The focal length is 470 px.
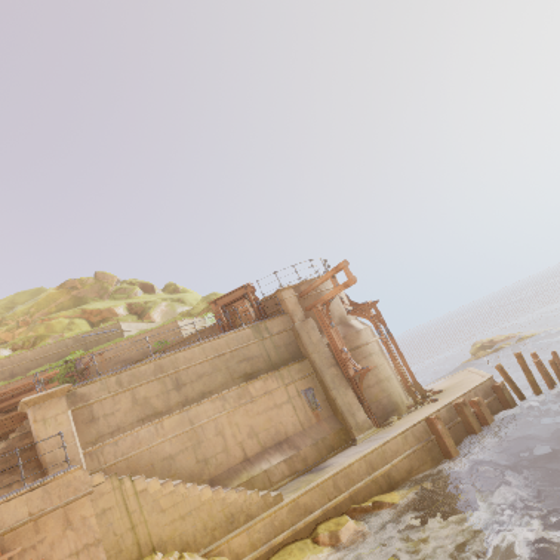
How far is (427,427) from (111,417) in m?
11.8

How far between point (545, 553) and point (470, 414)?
9325mm

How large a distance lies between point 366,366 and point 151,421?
9.05 metres

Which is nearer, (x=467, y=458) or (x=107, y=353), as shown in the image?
(x=467, y=458)

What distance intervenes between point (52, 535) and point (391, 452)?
11383mm

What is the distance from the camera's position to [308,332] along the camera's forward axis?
21.8 meters

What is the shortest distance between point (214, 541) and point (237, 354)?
285 inches

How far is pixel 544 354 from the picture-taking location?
127 ft

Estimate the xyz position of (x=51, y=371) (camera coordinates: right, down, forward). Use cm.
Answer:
(-1156, 458, 2316)

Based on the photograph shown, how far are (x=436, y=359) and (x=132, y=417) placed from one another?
65.5 metres

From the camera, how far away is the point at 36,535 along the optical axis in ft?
39.5

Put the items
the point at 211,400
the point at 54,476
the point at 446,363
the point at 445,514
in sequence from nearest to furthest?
the point at 54,476
the point at 445,514
the point at 211,400
the point at 446,363

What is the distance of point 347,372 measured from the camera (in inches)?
852

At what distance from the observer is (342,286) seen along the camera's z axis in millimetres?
20512

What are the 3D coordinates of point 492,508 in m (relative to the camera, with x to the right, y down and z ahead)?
(5.78, 6.31, 14.91)

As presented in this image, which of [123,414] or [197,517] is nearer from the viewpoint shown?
[197,517]

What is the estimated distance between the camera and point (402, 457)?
59.9 feet

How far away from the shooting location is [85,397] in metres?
16.5

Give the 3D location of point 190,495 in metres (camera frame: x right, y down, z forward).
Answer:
(-2.72, 6.23, 14.36)

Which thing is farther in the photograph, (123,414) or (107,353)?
(107,353)

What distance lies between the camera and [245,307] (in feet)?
73.2

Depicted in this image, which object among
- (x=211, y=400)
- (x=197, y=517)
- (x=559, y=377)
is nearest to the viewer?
(x=197, y=517)

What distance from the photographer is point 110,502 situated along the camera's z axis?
43.4ft
